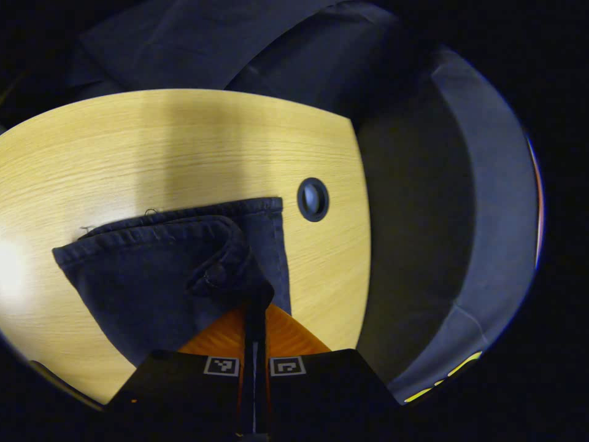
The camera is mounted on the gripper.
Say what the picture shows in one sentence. A gripper with orange fingers reaches towards a folded piece of dark blue fabric, which looks like denim, on a light wooden table.
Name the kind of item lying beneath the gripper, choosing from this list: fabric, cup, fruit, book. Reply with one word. Fabric
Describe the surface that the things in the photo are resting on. It is a pale, light-brown tabletop with a wood grain and a round hole near one edge.
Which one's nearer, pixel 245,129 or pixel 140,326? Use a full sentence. Comparing pixel 245,129 with pixel 140,326, the nearer to the camera is pixel 140,326.
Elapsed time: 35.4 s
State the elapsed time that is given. 35.4 s
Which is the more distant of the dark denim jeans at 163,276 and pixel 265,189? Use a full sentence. Between pixel 265,189 and the dark denim jeans at 163,276, the one that lies farther from the camera is pixel 265,189.
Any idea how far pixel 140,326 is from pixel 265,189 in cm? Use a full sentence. The actual distance between pixel 140,326 and pixel 265,189 is close to 19.2 centimetres.
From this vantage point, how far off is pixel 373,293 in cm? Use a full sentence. The camera sees pixel 373,293 at a depth of 33.3 centimetres.
